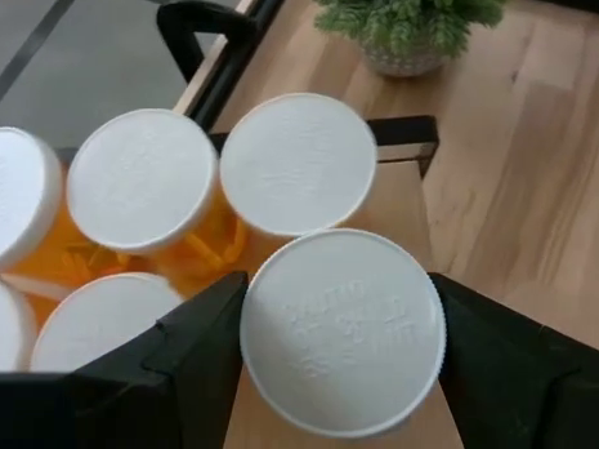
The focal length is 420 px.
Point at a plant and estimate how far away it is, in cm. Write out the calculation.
Pixel: (385, 16)
Endpoints: (316, 20), (499, 20)
Apparent span = 499 − 316 = 183 px
Real span ≈ 11.9 cm
Depth = focal length × real span ÷ apparent span = 420 × 11.9 ÷ 183 = 27.3 cm
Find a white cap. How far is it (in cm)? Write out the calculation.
Pixel: (299, 146)
Endpoints: (221, 184), (375, 143)
Apparent span = √((375 − 221)² + (184 − 143)²) = 159 px
Real span ≈ 4.0 cm
Depth = focal length × real span ÷ apparent span = 420 × 4.0 ÷ 159 = 10.6 cm
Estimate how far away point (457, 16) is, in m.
0.258
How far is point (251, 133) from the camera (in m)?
0.108
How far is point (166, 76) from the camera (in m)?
1.424
